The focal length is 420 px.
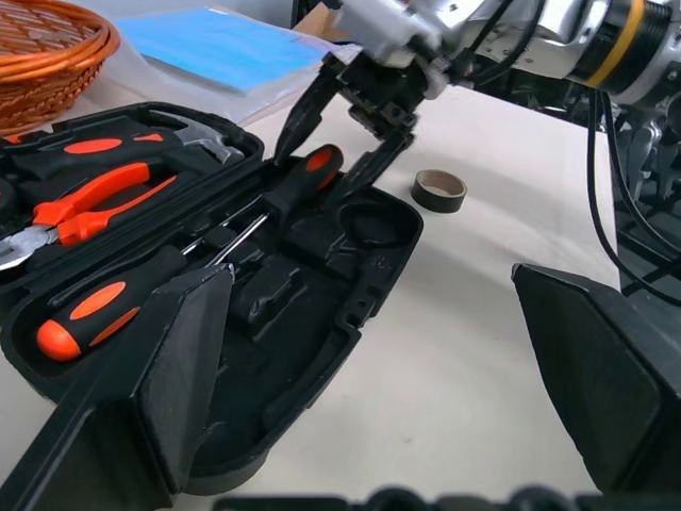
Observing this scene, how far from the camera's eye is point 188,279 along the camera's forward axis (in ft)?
0.28

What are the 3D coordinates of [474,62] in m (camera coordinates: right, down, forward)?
(0.088, -0.128, 0.268)

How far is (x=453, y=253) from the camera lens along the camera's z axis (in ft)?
1.08

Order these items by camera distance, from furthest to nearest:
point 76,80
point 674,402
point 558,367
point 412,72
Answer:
point 76,80 → point 412,72 → point 558,367 → point 674,402

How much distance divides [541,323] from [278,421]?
4.93 inches

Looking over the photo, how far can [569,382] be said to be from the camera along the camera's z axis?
0.08m

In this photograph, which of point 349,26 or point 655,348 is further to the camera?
point 349,26

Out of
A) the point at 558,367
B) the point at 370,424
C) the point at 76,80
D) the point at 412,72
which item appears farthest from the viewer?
the point at 76,80

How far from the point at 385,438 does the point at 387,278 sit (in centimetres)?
9.5

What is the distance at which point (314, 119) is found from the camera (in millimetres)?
305

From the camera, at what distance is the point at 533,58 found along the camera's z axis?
27.1 centimetres

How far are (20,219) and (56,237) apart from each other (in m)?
0.03

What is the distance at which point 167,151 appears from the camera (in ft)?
1.02

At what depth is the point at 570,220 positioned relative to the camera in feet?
1.33

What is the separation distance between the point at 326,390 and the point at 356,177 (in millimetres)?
152

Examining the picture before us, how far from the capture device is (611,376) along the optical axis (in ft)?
0.22

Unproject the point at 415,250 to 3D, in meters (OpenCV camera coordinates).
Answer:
(0.059, -0.006, 0.323)

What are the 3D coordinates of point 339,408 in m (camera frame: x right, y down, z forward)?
(0.001, 0.075, 0.210)

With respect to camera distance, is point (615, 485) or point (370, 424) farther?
point (370, 424)

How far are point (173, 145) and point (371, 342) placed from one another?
8.43 inches

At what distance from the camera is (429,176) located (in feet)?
1.33
